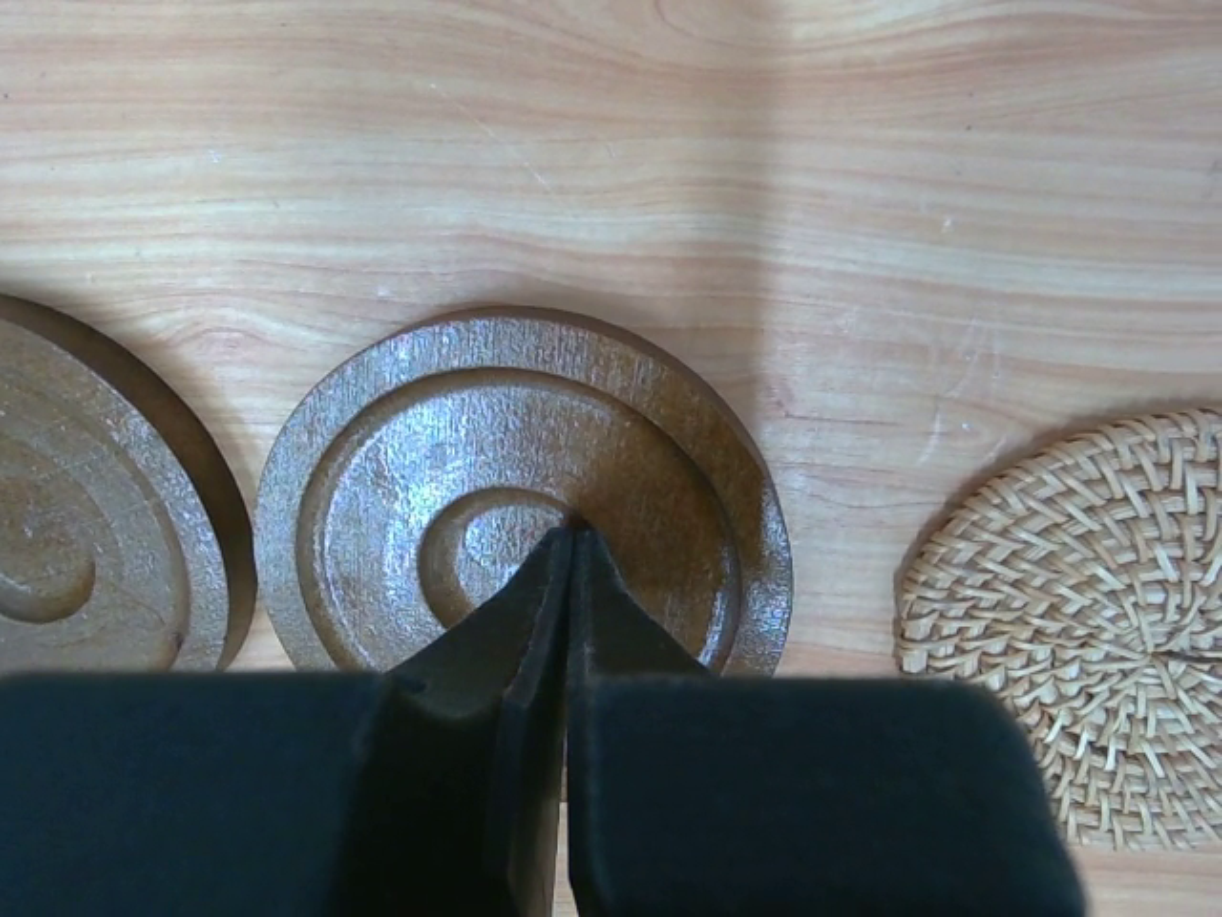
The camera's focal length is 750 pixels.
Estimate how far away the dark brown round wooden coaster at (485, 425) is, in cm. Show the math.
Physical span ~ 10.2 cm
Edges: (260, 486), (774, 491)
Apparent span = sqrt((774 - 260)**2 + (491 - 486)**2) = 514 px
Depth = focal length * physical span / apparent span = 750 * 10.2 / 514 = 14.9 cm
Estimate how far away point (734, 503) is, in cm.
14.0
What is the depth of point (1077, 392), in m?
0.133
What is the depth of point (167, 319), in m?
0.149
